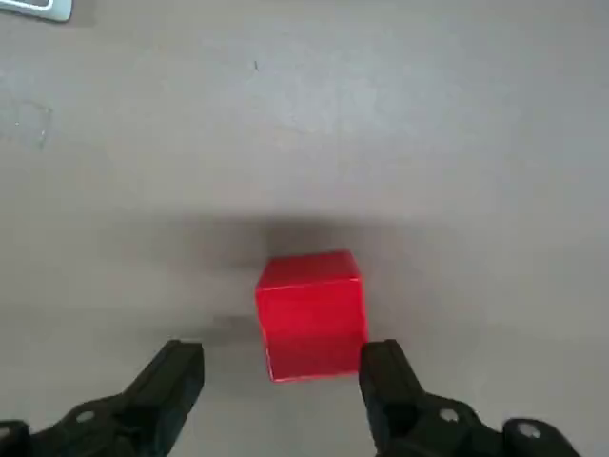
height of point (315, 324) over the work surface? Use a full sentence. Point (315, 324) is 52 millimeters above the work surface.
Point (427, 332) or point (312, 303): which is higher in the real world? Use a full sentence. Of point (427, 332) and point (312, 303), point (312, 303) is higher.
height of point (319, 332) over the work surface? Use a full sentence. Measured up from the work surface, point (319, 332) is at 52 millimeters.
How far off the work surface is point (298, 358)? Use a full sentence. Relative to the work surface, the height of point (298, 358) is 52 millimeters.
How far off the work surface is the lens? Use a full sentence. The camera is 202 millimeters above the work surface.
